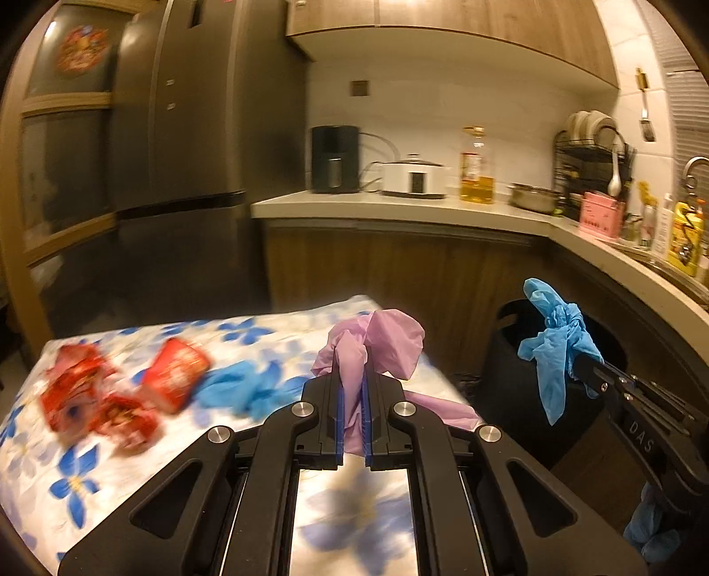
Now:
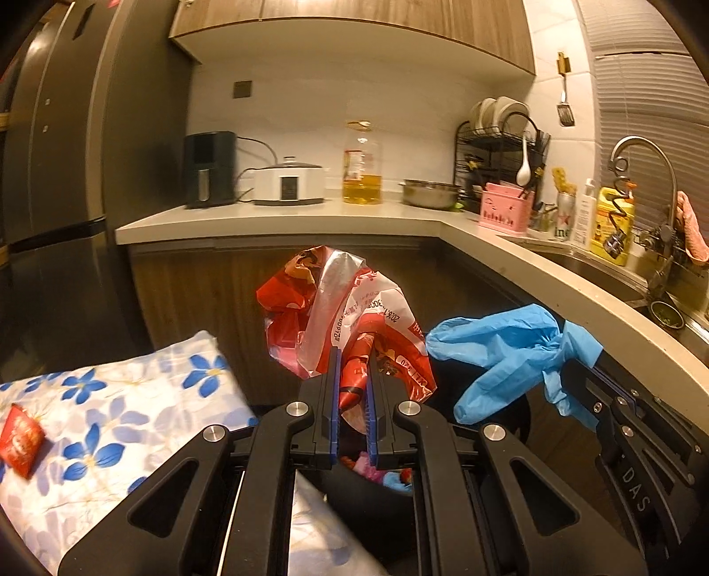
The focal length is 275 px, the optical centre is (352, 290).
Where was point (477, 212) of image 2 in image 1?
[576, 218]
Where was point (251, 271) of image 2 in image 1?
[387, 252]
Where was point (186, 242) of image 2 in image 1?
[327, 220]
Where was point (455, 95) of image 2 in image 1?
[551, 105]
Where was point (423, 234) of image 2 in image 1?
[534, 233]
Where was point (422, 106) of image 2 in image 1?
[524, 114]
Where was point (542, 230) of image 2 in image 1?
[629, 239]
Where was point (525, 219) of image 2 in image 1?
[617, 227]
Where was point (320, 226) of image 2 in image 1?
[448, 218]
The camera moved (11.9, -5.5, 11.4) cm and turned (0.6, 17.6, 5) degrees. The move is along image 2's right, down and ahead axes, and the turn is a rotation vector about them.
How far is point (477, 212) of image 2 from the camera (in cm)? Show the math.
In image 1: (576, 218)
Lens distortion: too large to triangulate
Depth by eye ≈ 110.3 cm
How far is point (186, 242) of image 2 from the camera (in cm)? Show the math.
In image 1: (327, 220)
Lens distortion: too large to triangulate
Depth by eye ≈ 66.1 cm
